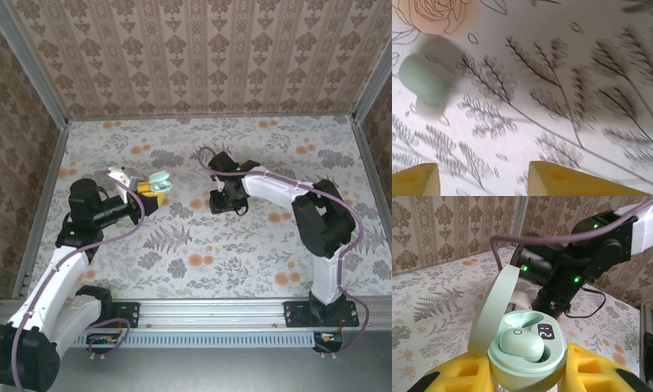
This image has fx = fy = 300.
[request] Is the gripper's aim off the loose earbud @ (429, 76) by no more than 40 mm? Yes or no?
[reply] yes
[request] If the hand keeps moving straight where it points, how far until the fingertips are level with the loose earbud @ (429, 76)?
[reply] 33 mm
